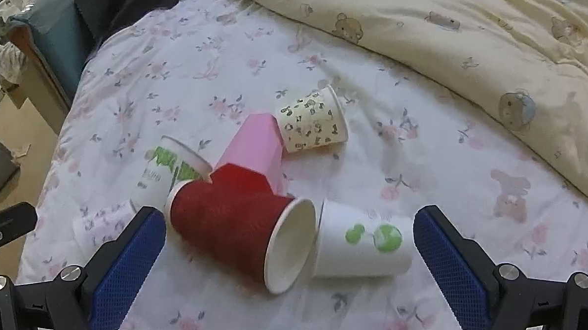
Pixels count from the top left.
A gripper starting at the camera moves straight at a fixed speed. Which of the red ribbed cup @ (242, 229) or the small patterned cup @ (313, 125) takes less time to reach?
the red ribbed cup
Pulled directly away from the camera, would the small patterned cup @ (313, 125) lead the way ahead of the red ribbed cup @ (242, 229)?
yes
